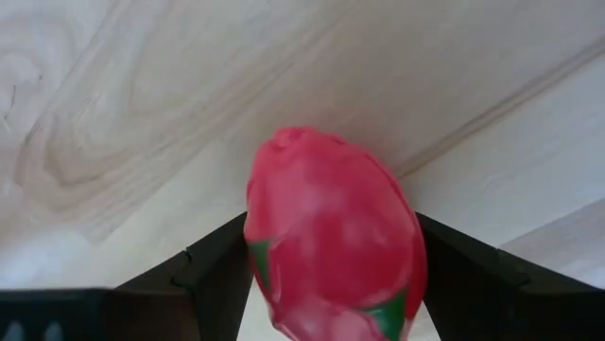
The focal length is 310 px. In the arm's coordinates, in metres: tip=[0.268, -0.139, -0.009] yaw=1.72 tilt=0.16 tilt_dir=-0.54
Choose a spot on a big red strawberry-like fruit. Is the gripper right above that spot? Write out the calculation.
Big red strawberry-like fruit: pixel (330, 236)
Spot straight below the gripper: (333, 226)
Gap right in the picture ~ -0.001 m
Gap up in the picture ~ 0.022 m (measured in the arm's xy plane; from this camera angle, the point appears below the landing spot)
Picture right, in the arm's axes = (cos(yaw), sin(yaw)) = (cos(1.72), sin(1.72)) = (-0.149, 0.989)
Picture up, in the arm's axes = (-sin(yaw), cos(yaw)) = (-0.989, -0.149)
Move = gap right * picture right + gap up * picture up = -0.001 * (-0.149, 0.989) + 0.022 * (-0.989, -0.149) = (-0.022, -0.004) m
New position = tip + move = (0.268, -0.139) + (-0.022, -0.004) = (0.246, -0.143) m
Distance to move = sqrt((-0.022)**2 + (-0.004)**2) = 0.022 m
Lined up (within 0.02 m)? 0.022 >= 0.02, so no
